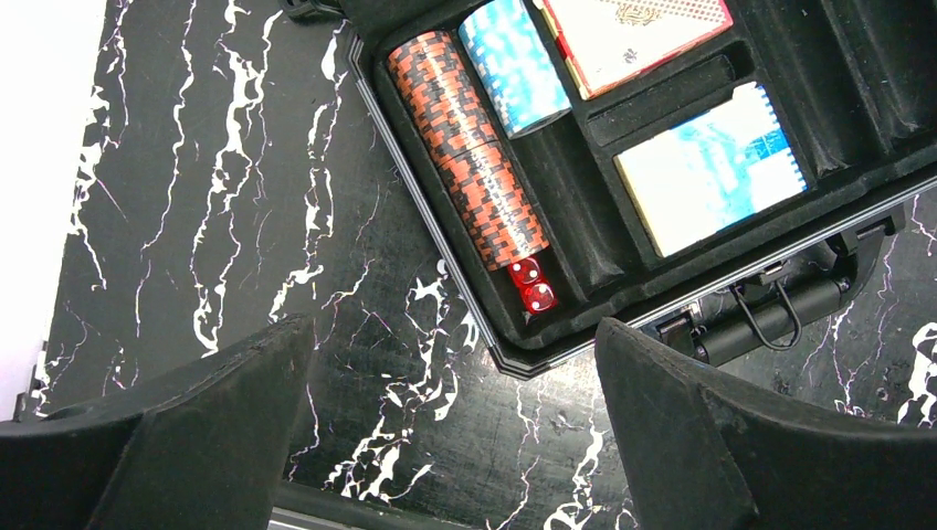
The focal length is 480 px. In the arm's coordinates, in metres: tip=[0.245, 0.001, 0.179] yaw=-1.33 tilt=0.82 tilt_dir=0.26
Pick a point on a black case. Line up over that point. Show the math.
Black case: at (838, 55)
Spot straight below the gripper: (458, 289)
Gap right in the image ≈ 0.216 m
Gap up in the image ≈ 0.134 m
Image right, in the arm's axes = (cos(yaw), sin(yaw)) = (cos(-1.33), sin(-1.33)) = (0.238, -0.971)
Image up, in the arm's axes = (-sin(yaw), cos(yaw)) = (0.971, 0.238)
Move = gap right × image right + gap up × image up = 0.216 × (0.238, -0.971) + 0.134 × (0.971, 0.238) = (0.182, -0.178) m
Goal = tip + move = (0.245, 0.001) + (0.182, -0.178) = (0.427, -0.177) m
Length of the move = √(0.182² + (-0.178)²) = 0.255 m
Lined up before moving (within 0.02 m)? 0.255 ≥ 0.02, so no
